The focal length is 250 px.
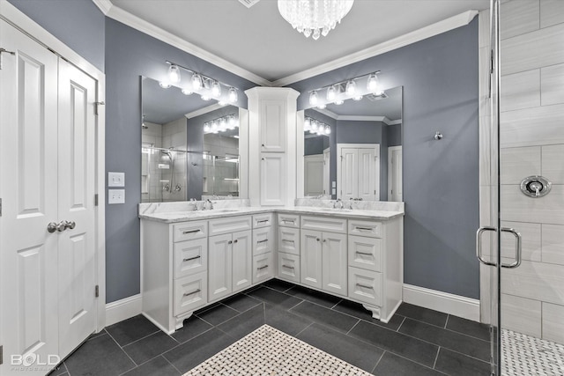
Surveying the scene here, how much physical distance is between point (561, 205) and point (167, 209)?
324 cm

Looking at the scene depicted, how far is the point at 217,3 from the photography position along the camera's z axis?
7.06ft

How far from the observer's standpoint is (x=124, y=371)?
1.58m

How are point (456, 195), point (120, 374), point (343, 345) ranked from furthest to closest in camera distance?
point (456, 195)
point (343, 345)
point (120, 374)

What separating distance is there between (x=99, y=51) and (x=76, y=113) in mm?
613

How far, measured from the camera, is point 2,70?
131 centimetres

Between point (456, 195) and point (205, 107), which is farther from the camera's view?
point (205, 107)

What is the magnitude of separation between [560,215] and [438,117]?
1175mm

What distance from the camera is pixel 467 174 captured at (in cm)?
227

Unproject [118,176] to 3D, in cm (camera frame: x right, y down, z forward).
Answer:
(-142, -10, 220)

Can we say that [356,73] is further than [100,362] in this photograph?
Yes

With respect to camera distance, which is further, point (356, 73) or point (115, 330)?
point (356, 73)

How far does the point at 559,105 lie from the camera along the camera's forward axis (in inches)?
71.3

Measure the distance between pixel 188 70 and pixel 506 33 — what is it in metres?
2.93

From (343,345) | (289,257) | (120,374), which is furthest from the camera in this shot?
(289,257)

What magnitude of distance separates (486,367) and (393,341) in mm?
550

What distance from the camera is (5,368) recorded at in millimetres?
1310

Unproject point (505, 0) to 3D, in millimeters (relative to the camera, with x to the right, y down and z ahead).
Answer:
(1759, -1478, 1988)

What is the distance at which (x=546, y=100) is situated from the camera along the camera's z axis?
186 cm

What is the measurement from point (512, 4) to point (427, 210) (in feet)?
5.84

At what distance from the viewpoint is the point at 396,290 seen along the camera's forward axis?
243 centimetres

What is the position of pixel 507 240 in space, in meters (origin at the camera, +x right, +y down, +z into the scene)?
(1.77, 0.42, 1.99)

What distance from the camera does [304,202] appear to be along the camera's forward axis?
3.46 m
